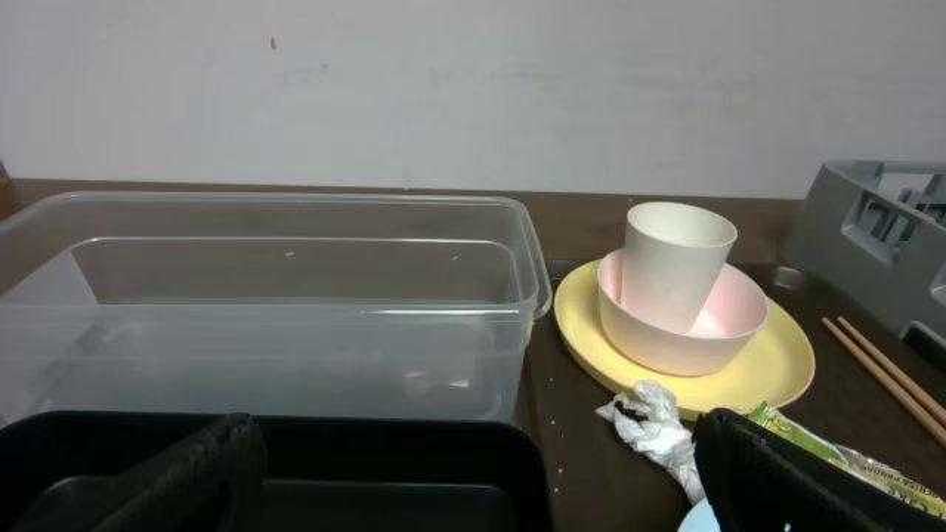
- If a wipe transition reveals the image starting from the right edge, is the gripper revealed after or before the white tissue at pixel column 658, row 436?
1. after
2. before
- 1
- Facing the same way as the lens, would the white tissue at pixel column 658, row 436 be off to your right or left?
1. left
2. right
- 2
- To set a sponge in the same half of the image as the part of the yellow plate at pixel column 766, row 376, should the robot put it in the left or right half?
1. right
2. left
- 1
